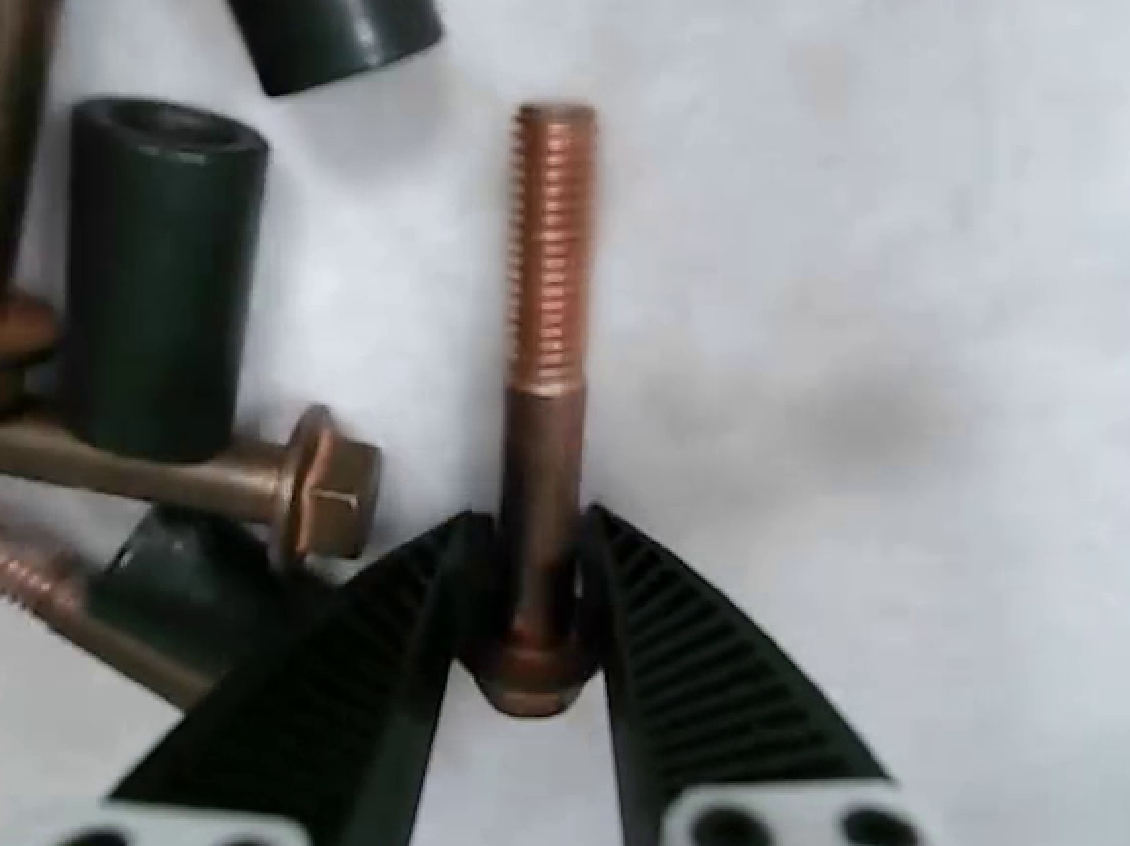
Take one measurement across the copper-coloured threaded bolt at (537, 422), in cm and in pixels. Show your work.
Actual span ≈ 8.0 cm
Edges: (530, 716), (546, 105)
Span in the image = √((546 - 530)² + (716 - 105)²) = 611 px
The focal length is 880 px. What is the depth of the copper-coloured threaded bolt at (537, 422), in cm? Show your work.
Depth = focal length · actual span / span in the image = 880 · 8.0 / 611 = 11.5 cm
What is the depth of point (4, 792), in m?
0.147
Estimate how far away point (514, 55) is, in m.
0.100
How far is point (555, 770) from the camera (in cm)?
15.0
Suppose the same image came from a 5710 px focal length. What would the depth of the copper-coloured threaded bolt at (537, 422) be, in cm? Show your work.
Depth = focal length · actual span / span in the image = 5710 · 8.0 / 611 = 74.8 cm
